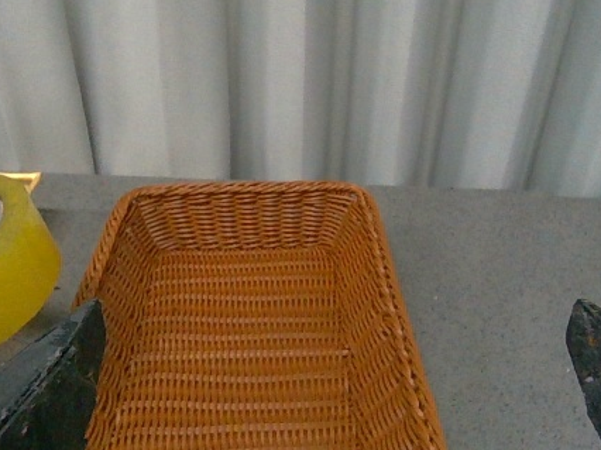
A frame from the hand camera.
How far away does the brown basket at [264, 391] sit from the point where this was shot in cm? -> Along the camera's viewing axis, the brown basket at [264, 391] is 40.4cm out.
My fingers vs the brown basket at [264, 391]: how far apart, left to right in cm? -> I need to move sideways to line up with the brown basket at [264, 391], and the move is 1.9cm to the left.
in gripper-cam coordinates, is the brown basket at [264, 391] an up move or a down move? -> For the jaws to point directly at the brown basket at [264, 391], the camera frame direction is down.
